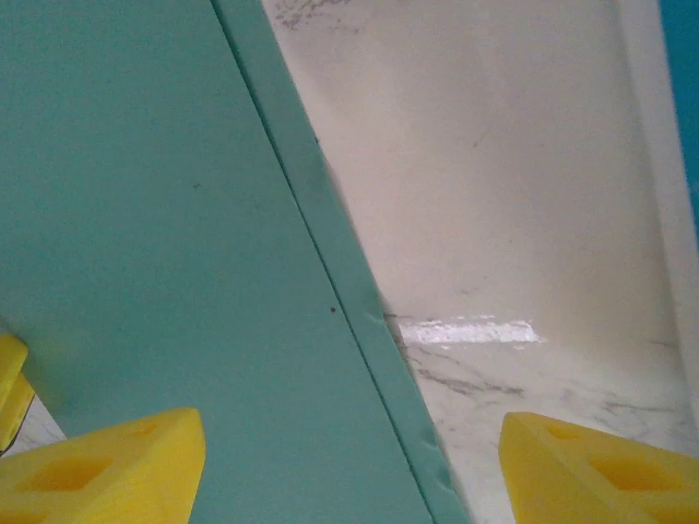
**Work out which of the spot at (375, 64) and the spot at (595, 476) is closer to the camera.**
The spot at (595, 476).

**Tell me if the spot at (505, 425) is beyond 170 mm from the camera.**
No.

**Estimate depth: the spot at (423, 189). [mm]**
Around 100 mm.

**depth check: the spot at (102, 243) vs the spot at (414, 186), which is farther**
The spot at (102, 243).

